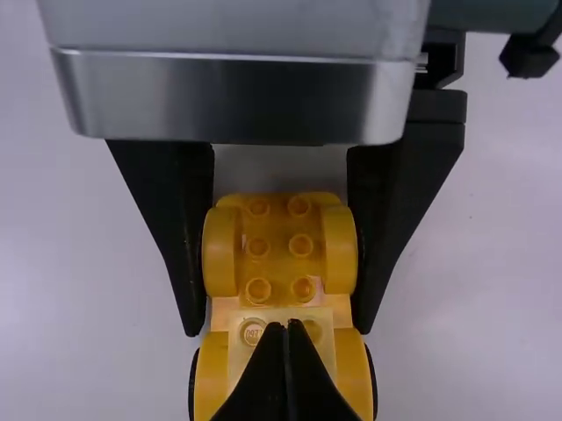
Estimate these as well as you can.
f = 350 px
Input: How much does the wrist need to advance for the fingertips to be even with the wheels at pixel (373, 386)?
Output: 0.7 cm.
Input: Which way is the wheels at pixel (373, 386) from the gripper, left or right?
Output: Right.
